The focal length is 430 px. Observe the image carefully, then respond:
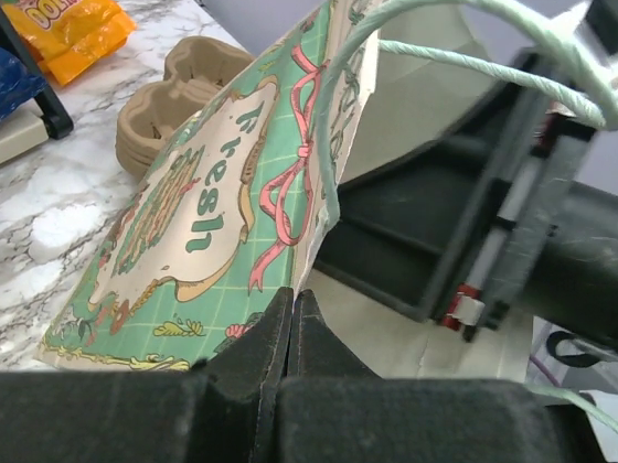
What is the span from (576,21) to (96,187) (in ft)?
1.40

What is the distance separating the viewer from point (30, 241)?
15.18 inches

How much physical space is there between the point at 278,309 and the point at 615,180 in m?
0.50

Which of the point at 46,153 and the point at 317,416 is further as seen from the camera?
the point at 46,153

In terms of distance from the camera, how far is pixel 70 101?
1.654 feet

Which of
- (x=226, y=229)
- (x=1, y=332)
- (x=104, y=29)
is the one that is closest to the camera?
(x=226, y=229)

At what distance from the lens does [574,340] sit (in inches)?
6.56

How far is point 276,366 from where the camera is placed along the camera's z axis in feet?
0.27

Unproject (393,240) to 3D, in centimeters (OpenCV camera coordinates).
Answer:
(3.1, 0.4, 15.8)

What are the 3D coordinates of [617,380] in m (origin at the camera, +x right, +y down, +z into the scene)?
(0.383, 0.186, 0.520)

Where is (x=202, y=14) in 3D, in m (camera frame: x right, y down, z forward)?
(-0.177, -0.359, 0.726)

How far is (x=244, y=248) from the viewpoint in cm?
17.0

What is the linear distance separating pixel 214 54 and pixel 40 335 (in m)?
0.36

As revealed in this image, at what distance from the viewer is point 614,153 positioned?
1.515 feet

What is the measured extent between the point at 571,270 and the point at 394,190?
2.69 inches

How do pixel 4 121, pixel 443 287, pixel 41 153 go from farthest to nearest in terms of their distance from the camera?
pixel 41 153, pixel 4 121, pixel 443 287

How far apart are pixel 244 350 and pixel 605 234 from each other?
0.13m

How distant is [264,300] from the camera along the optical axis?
156 millimetres

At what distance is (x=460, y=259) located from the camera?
14.7cm

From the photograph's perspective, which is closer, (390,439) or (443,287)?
(390,439)

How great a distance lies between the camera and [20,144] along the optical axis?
0.42 metres

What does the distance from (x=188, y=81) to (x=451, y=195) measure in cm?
43.1
